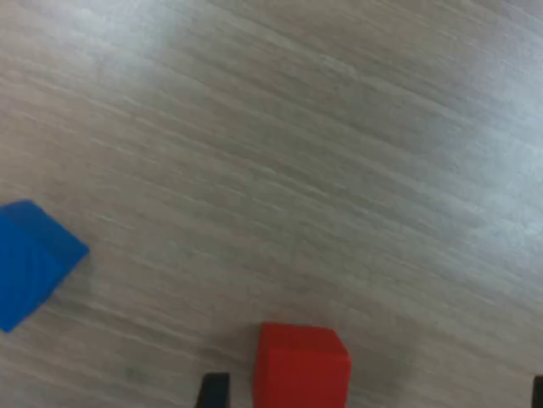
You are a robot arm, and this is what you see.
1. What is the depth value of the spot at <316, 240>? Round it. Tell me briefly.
Depth: 18 centimetres.
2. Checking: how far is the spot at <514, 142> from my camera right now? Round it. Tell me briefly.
That's 18 centimetres.
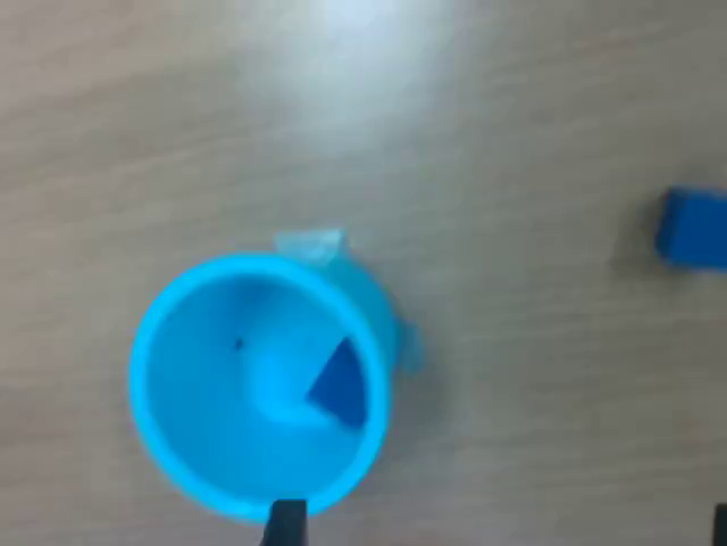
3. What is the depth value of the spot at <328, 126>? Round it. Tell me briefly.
Depth: 30 centimetres.
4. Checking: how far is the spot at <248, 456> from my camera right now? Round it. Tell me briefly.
That's 30 centimetres.
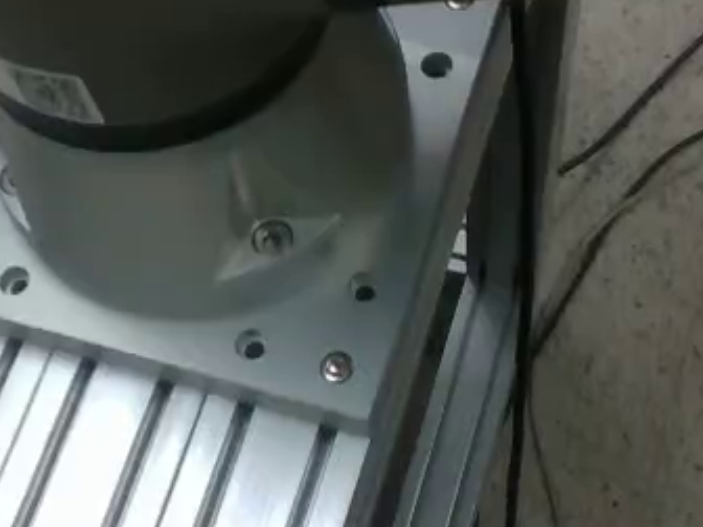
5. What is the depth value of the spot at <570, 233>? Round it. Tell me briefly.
Depth: 136 centimetres.
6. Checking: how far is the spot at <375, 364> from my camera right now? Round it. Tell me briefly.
That's 42 centimetres.
